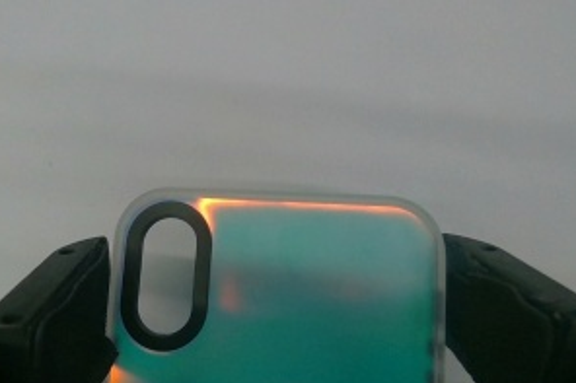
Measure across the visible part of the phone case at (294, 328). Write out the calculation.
True size ≈ 6.7 cm
Opposite edges: (111, 328), (440, 328)
Apparent size = 440 − 111 = 329 px
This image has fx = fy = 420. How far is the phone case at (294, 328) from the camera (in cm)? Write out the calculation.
Depth = focal length × true size ÷ apparent size = 420 × 6.7 ÷ 329 = 8.6 cm
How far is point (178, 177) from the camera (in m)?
0.137
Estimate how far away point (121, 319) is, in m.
0.086
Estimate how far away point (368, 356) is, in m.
0.085
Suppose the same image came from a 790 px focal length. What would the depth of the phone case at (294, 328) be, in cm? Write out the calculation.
Depth = focal length × true size ÷ apparent size = 790 × 6.7 ÷ 329 = 16.1 cm
